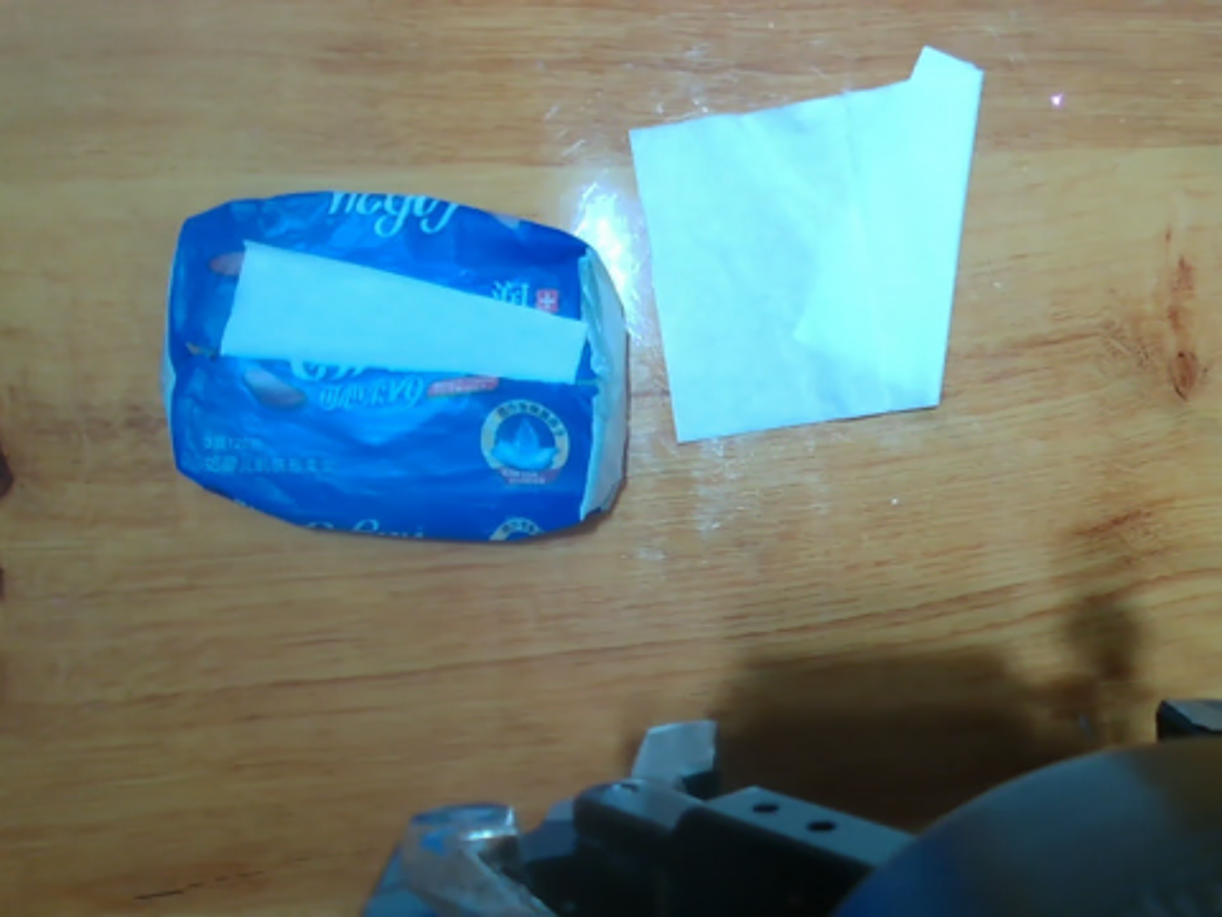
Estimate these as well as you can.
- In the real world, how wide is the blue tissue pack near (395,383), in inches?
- Looks like 6.0 in.
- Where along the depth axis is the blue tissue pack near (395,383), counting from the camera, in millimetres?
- 385 mm, roughly.
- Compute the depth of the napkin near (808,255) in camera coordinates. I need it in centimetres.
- 42.3 cm or so.
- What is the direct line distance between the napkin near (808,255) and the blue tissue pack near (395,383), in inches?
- Roughly 6.0 in.
